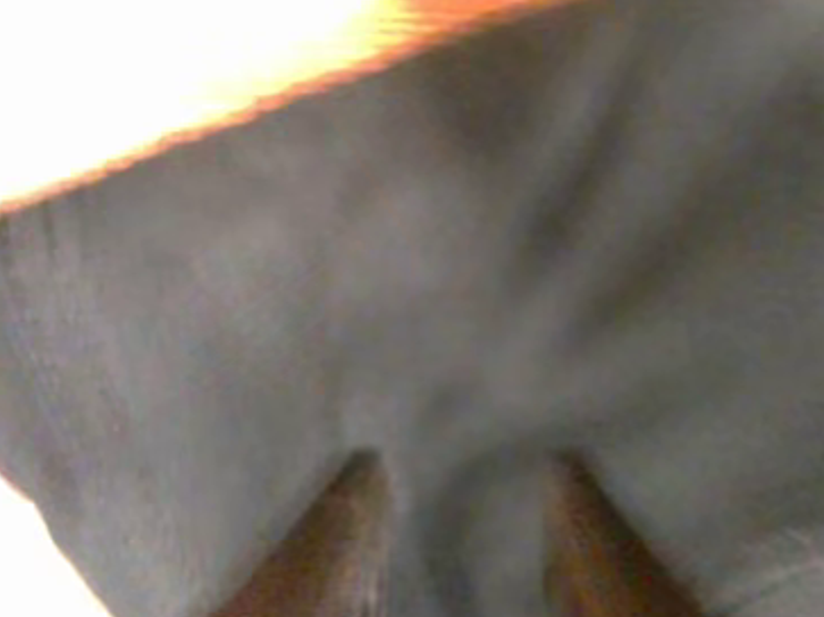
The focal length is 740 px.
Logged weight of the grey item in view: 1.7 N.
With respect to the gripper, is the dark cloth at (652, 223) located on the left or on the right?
right
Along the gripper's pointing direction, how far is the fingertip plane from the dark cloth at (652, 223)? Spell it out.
nine centimetres
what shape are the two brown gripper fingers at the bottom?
They're tapered, narrowing to a tip at the top.
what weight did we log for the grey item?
The logged weight is 1.7 N.
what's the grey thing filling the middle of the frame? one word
Cloth
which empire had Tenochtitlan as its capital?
Tenochtitlan was the capital of the Aztec Empire.
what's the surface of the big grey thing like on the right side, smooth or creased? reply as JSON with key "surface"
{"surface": "creased"}
